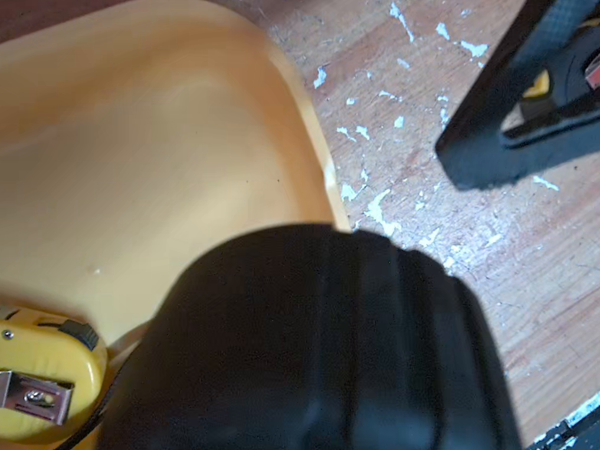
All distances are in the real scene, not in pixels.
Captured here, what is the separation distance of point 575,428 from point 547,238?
0.445 feet

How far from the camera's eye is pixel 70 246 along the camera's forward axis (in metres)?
0.205

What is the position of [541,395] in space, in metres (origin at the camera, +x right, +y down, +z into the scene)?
(0.167, 0.111, 0.267)

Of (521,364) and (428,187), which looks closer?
(428,187)

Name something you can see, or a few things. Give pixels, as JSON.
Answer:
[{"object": "black tape measure", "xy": [305, 377]}]

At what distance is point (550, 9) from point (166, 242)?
0.186 m

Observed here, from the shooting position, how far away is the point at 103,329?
0.701ft

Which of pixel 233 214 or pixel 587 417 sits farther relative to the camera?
pixel 587 417

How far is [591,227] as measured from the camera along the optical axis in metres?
0.256

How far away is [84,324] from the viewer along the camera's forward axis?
0.681ft

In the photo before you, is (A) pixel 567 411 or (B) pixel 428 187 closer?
(B) pixel 428 187

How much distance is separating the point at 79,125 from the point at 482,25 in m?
0.222

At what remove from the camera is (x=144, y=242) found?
0.696 feet

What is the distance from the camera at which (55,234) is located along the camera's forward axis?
0.204 metres

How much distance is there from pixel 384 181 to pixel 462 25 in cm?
9.1

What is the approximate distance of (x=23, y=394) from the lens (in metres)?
0.187

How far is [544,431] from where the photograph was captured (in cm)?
27.2

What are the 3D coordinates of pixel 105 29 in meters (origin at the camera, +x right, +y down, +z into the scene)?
(-0.072, -0.067, 0.150)
